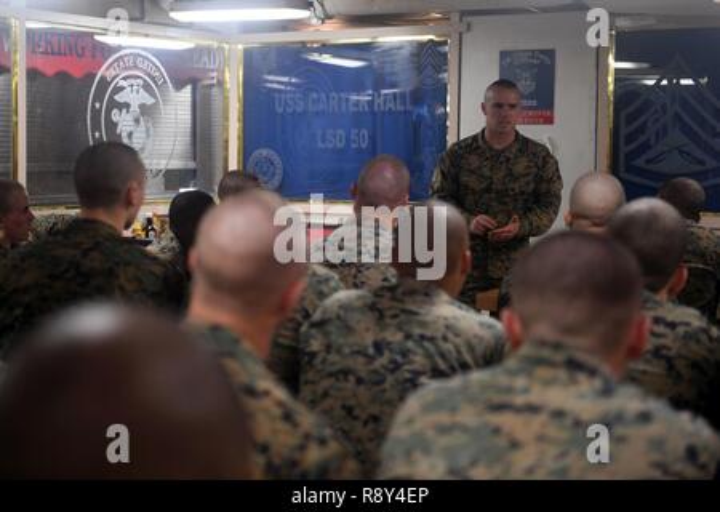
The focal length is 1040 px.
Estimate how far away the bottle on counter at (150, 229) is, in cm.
676.6
